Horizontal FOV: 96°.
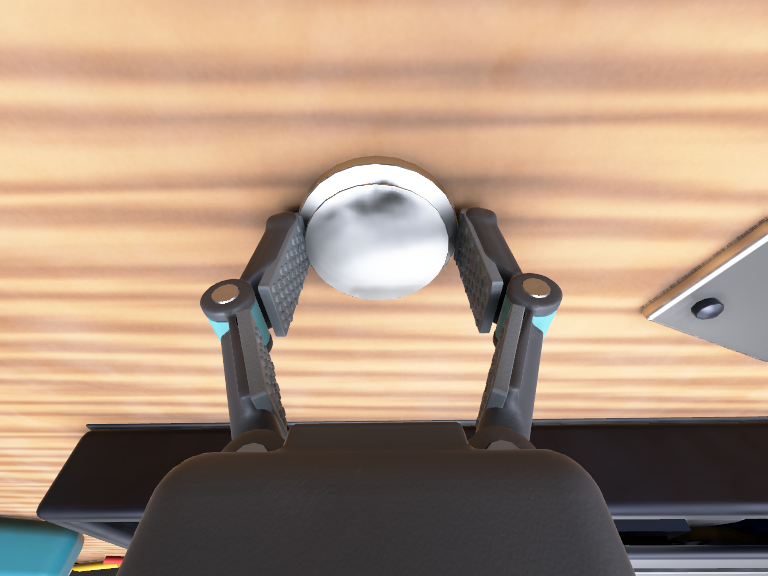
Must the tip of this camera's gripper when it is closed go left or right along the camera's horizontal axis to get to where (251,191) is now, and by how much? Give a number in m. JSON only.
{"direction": "left", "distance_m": 0.052}

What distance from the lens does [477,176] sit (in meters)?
0.132

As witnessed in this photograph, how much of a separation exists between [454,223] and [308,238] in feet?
0.193

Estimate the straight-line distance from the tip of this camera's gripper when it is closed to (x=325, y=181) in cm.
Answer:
3.3

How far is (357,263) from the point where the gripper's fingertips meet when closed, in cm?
1.5

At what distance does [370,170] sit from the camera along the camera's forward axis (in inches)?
4.86

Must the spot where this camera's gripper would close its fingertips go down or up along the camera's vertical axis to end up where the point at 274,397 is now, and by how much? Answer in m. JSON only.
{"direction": "down", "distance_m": 0.041}

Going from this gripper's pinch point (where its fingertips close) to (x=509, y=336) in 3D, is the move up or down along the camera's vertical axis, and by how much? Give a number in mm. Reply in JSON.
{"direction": "down", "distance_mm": 27}

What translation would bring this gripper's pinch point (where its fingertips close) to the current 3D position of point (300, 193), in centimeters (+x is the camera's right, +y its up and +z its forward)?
(-3.2, 2.3, 0.1)

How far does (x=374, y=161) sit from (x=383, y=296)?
0.201 ft

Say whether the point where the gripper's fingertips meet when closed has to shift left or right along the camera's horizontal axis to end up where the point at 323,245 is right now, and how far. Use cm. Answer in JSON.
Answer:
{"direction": "left", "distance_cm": 2.4}

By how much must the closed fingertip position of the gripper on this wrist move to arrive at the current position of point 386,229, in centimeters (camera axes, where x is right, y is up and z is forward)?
(0.2, 0.8, -0.2)

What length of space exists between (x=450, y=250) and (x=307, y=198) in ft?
0.207

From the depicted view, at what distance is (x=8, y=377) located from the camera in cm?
23.2

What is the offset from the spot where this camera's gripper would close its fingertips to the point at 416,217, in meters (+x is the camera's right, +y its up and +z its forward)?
(0.013, 0.012, -0.006)

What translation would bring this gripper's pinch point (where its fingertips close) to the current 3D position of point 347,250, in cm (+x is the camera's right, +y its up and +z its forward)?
(-1.4, 0.0, 0.5)

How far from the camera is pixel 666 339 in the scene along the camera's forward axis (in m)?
0.202

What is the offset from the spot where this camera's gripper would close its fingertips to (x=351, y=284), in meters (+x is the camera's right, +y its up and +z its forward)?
(-0.014, -0.013, 0.018)

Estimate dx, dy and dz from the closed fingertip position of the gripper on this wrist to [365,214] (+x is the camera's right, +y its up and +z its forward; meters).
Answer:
(-0.006, 0.013, -0.007)

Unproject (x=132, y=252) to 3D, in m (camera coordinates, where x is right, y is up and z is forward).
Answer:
(-0.116, 0.016, 0.158)
